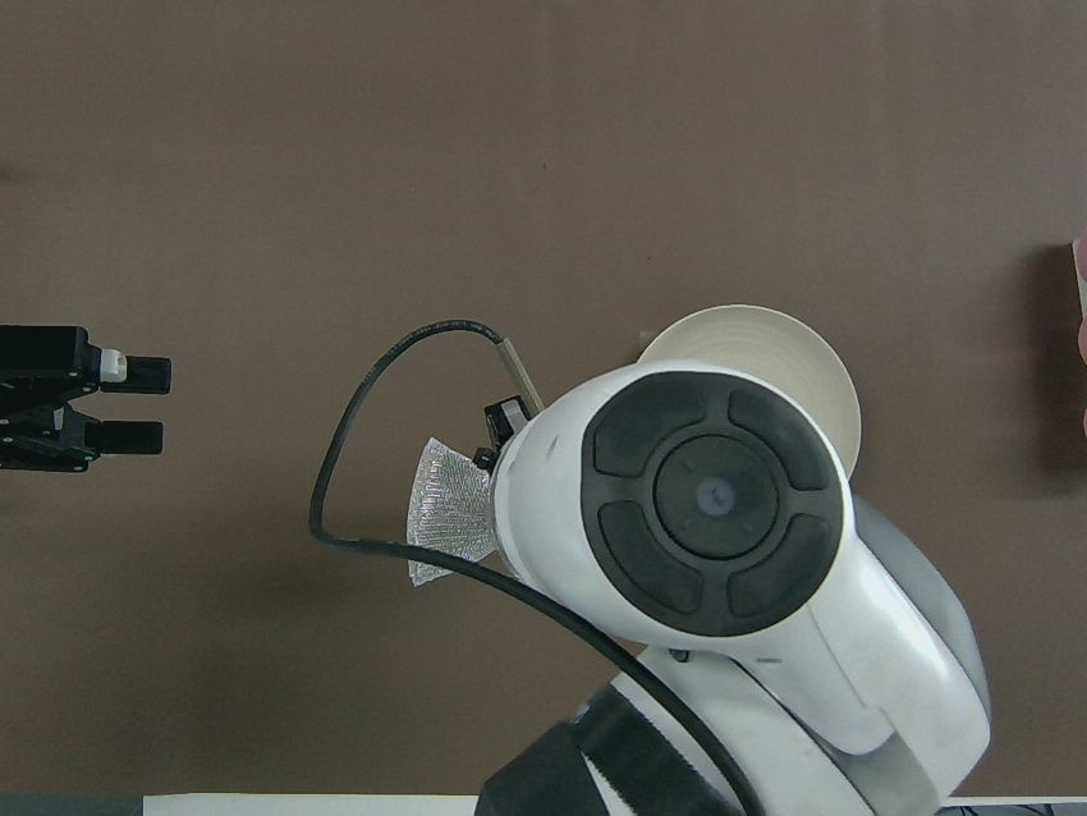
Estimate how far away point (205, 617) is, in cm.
82.9
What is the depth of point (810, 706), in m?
0.241
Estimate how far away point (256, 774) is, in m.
0.814
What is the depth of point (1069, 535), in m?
0.842
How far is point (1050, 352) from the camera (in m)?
0.852
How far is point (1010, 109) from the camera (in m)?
0.884
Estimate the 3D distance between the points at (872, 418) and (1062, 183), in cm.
31.1
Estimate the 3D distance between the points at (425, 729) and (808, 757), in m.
0.642
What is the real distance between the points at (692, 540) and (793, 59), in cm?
78.6
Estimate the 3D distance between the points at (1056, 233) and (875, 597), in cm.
78.5
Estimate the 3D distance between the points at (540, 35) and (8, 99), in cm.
54.2
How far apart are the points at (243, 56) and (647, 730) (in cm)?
82.0
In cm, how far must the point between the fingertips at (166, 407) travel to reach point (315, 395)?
29.2
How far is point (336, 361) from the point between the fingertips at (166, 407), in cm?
30.0
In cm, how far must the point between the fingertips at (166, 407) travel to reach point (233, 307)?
32.4
